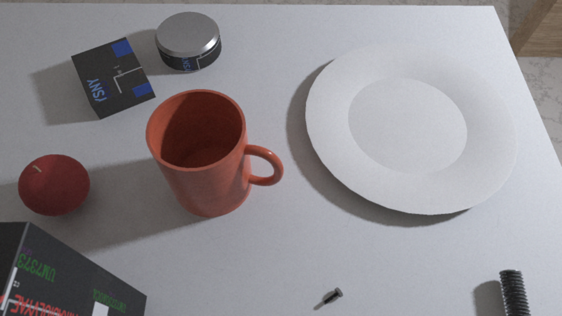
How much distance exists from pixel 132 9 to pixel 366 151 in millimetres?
412

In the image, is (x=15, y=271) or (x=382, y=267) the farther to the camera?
(x=382, y=267)

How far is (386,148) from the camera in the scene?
448 mm

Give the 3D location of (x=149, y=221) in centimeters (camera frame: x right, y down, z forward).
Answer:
(-14.0, 6.8, 40.4)

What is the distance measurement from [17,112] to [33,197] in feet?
0.572

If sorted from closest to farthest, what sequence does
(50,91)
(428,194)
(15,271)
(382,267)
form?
(15,271) < (382,267) < (428,194) < (50,91)

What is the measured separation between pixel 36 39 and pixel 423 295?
0.598m

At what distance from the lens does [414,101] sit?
0.484 metres

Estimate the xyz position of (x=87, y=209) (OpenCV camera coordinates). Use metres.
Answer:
(-0.209, 0.056, 0.411)

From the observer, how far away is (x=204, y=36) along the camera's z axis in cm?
49.7

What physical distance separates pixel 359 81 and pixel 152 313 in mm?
360

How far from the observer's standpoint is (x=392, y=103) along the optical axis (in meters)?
0.482

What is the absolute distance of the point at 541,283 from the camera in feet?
1.231

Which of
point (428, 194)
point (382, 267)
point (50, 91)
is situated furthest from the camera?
point (50, 91)

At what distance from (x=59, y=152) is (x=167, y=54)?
176 millimetres

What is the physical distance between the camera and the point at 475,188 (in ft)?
1.353

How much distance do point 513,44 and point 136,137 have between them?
1768 millimetres

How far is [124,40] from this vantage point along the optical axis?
1.638 ft

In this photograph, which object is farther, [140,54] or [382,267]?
[140,54]

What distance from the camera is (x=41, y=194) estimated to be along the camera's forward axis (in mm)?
362

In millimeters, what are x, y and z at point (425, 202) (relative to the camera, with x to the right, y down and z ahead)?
(154, 47, 404)

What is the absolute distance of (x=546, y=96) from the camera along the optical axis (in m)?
1.548

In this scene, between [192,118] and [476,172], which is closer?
[192,118]
